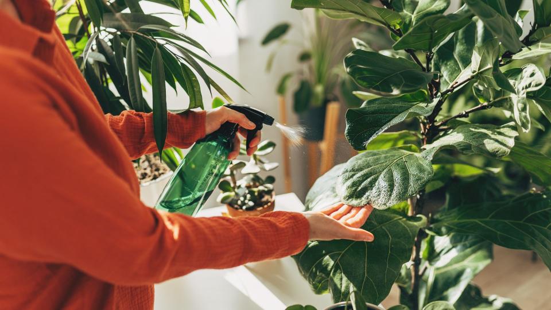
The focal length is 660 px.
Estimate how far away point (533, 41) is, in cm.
118.3
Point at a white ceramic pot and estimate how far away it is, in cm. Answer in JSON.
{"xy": [154, 189], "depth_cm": 161.9}
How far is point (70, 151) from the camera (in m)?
0.844
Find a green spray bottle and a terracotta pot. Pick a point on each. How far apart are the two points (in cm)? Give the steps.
Green spray bottle: pixel (206, 165), depth ≈ 126.5 cm
Terracotta pot: pixel (252, 212), depth ≈ 147.5 cm
Gap in the image plane ≈ 13.5 cm
Depth gap = 147.5 - 126.5 = 21.0 cm
Distance = √(gap in the image plane² + depth gap²) = √(13.5² + 21.0²) = 25.0 cm
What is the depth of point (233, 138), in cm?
128.5
